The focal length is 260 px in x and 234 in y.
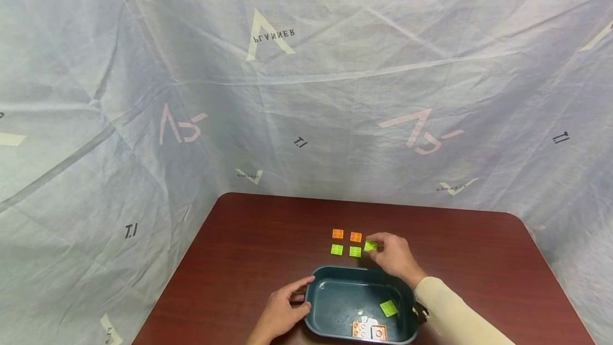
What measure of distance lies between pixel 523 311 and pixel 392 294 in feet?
0.989

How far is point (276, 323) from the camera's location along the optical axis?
1.750 ft

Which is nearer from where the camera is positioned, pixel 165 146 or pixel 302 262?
pixel 165 146

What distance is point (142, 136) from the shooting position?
531 millimetres

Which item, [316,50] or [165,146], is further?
[165,146]

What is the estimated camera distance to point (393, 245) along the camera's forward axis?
568 millimetres

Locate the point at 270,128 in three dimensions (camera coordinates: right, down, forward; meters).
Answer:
(-0.087, -0.122, 0.648)

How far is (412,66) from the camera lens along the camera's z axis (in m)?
0.480

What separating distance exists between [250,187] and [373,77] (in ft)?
1.930

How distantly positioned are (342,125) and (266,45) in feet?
0.792

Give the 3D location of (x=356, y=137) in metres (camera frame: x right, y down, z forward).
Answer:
(0.121, -0.094, 0.625)

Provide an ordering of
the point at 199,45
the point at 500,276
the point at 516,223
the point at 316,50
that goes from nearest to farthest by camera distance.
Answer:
the point at 316,50 → the point at 199,45 → the point at 500,276 → the point at 516,223

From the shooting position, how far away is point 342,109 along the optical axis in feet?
1.844

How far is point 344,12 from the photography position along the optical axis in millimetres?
417

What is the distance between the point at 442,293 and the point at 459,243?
1.205ft

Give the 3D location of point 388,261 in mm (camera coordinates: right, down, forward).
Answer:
(175, 209, 561)

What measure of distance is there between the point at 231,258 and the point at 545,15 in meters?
0.912

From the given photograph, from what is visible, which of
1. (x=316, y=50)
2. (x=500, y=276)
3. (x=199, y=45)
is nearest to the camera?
(x=316, y=50)

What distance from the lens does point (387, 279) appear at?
2.213 ft

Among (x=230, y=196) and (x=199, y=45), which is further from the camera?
(x=230, y=196)

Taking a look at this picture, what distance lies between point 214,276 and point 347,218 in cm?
43.4

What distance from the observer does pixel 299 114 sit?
595 mm

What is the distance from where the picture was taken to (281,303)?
1.866ft
